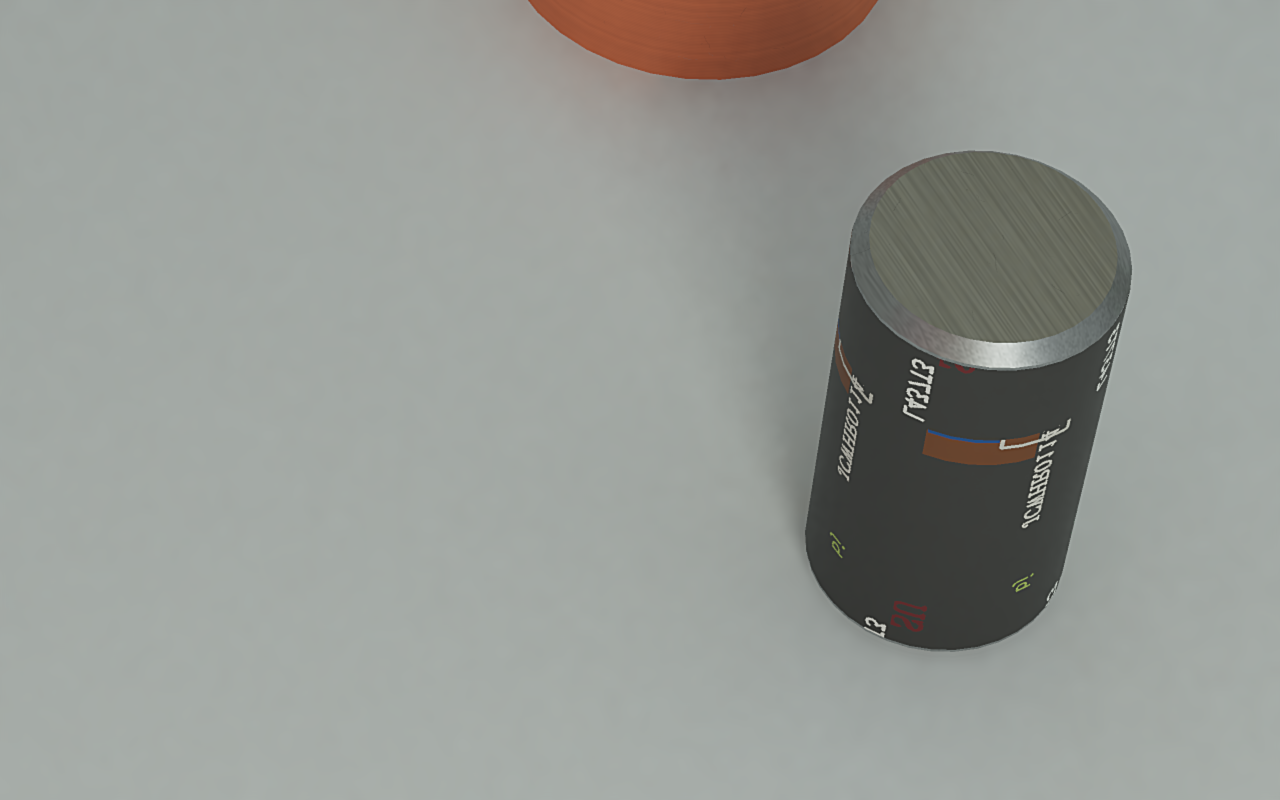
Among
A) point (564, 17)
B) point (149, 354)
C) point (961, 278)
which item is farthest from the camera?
point (564, 17)

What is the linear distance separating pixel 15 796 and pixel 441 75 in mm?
258

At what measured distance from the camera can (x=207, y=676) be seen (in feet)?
3.390

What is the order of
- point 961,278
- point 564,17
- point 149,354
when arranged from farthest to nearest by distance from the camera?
point 564,17
point 149,354
point 961,278

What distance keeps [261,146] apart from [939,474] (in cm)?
24.5

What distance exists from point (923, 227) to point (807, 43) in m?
0.201

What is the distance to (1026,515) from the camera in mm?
1007

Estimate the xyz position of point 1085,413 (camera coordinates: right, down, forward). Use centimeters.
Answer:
(10.5, 0.3, 98.9)

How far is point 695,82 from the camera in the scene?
1.165 m

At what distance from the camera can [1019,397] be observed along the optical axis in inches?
38.04

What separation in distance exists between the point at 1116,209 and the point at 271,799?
296mm

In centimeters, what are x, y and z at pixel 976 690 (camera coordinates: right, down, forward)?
(8.4, 7.2, 104.5)

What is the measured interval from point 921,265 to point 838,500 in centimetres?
8.1

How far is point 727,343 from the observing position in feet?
3.636

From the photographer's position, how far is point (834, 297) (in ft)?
3.675

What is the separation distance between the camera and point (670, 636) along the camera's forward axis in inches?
41.30

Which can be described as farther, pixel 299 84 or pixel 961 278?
pixel 299 84

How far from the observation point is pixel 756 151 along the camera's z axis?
1151mm

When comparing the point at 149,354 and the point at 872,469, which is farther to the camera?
the point at 149,354

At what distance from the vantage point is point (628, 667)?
3.420 feet

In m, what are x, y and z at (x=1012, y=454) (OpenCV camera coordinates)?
(0.087, 0.013, 0.984)

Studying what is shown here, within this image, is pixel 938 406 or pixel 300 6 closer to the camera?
pixel 938 406

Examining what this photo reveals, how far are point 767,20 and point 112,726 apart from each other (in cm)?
27.7
